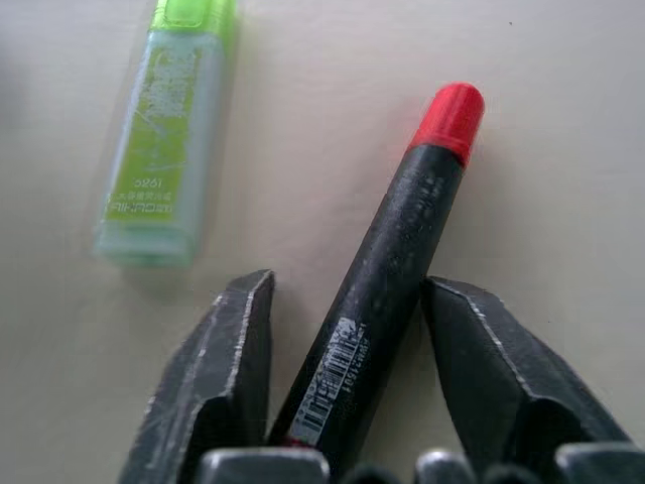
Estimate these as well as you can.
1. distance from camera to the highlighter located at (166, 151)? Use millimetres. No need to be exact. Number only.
107
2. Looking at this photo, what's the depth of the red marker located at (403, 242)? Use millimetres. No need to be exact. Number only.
93
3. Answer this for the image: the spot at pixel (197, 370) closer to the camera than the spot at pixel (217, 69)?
yes
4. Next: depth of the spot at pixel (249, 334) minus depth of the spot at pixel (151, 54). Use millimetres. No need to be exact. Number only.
-50
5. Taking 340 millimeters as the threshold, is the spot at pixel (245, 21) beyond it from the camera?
no
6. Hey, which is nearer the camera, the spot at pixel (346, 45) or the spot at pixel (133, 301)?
spot at pixel (133, 301)
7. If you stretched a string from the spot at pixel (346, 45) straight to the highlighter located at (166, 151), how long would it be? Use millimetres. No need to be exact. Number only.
78
